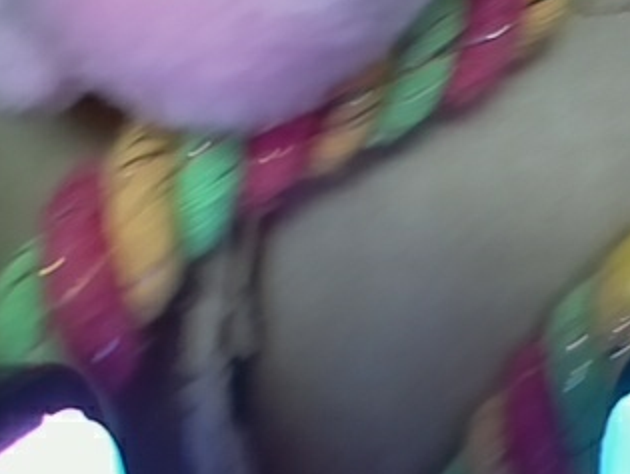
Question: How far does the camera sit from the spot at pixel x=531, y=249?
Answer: 0.09 meters

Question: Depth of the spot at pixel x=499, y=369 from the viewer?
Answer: 0.09 meters

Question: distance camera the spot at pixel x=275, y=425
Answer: 0.09 meters

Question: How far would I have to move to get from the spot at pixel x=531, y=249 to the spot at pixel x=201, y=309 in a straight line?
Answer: 0.04 meters

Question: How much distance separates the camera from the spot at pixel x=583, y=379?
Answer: 0.08 meters

